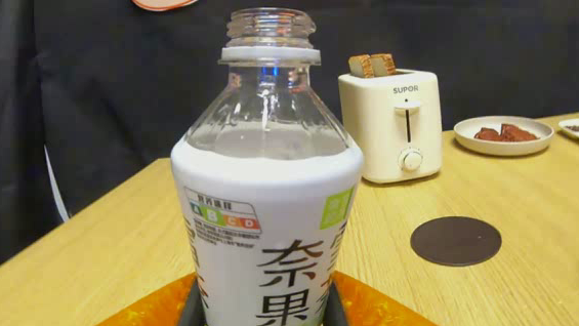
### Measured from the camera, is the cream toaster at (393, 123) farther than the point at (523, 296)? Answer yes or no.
yes

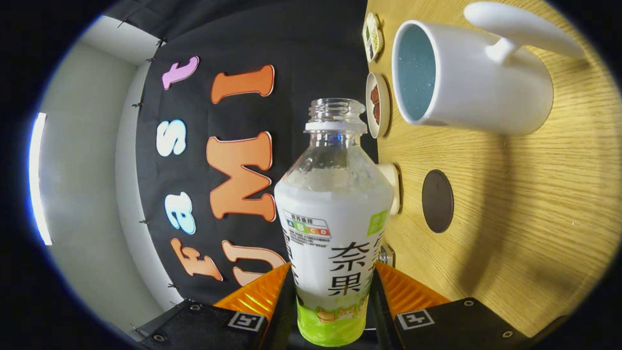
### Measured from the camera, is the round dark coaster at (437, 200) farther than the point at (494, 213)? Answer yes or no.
yes

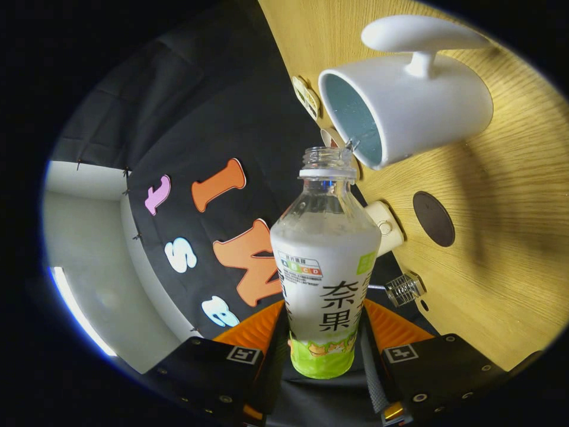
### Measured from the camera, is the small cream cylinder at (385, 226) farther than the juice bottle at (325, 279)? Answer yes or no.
yes

